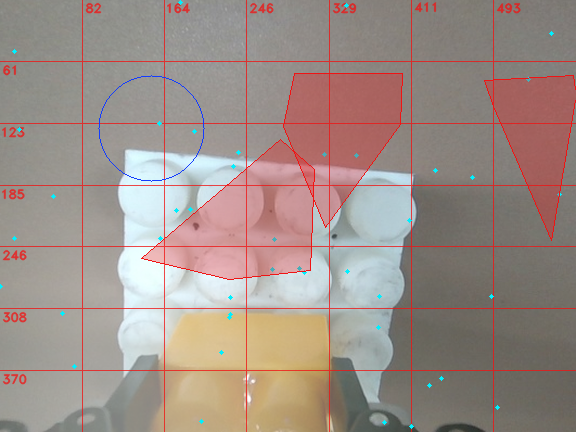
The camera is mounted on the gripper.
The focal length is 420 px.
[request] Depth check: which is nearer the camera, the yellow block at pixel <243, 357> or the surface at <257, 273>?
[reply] the yellow block at pixel <243, 357>
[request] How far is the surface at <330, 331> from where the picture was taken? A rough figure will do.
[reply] about 188 mm
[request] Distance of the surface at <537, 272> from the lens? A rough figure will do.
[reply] about 210 mm
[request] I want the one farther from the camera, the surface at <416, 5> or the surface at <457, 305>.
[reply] the surface at <457, 305>
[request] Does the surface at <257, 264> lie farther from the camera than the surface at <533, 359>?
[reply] nope
